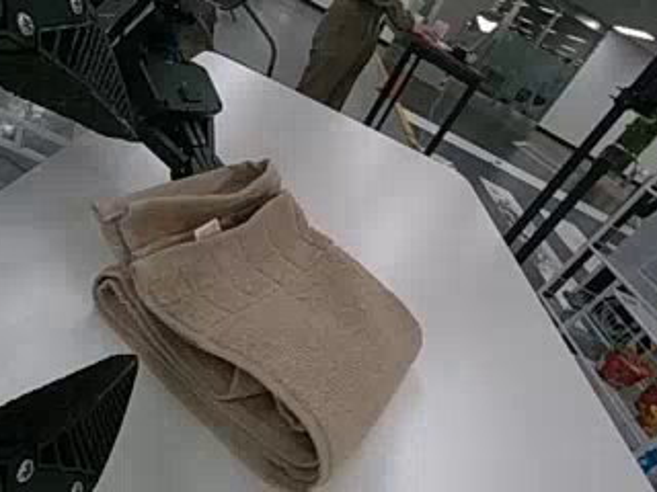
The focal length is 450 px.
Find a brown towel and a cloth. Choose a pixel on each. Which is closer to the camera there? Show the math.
Brown towel: at (276, 335), depth: about 28.9 cm
Cloth: at (348, 31), depth: about 201.3 cm
Depths: 28.9 < 201.3
Closer: brown towel
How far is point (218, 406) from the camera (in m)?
0.25
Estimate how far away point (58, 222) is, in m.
0.32
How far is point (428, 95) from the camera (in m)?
5.65
